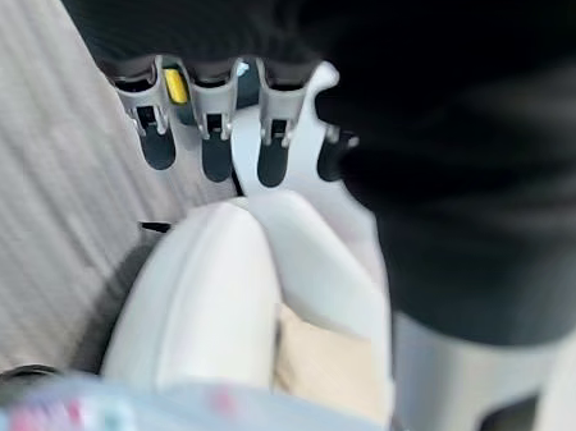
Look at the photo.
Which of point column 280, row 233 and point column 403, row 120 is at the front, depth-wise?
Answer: point column 403, row 120
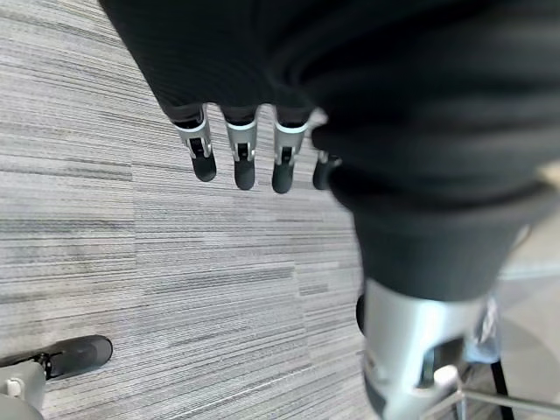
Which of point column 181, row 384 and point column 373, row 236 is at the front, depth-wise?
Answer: point column 373, row 236
